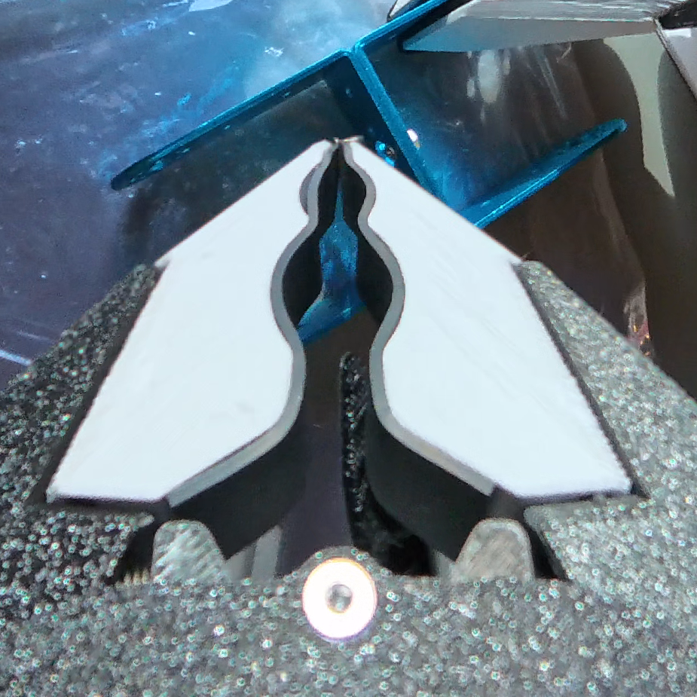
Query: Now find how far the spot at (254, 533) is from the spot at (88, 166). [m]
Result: 0.109
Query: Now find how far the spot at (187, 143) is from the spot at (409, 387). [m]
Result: 0.094
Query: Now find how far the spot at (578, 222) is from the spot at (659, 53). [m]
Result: 0.065
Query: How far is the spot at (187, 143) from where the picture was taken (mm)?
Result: 140
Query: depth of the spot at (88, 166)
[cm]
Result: 14.7
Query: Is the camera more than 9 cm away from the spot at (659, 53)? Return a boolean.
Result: True
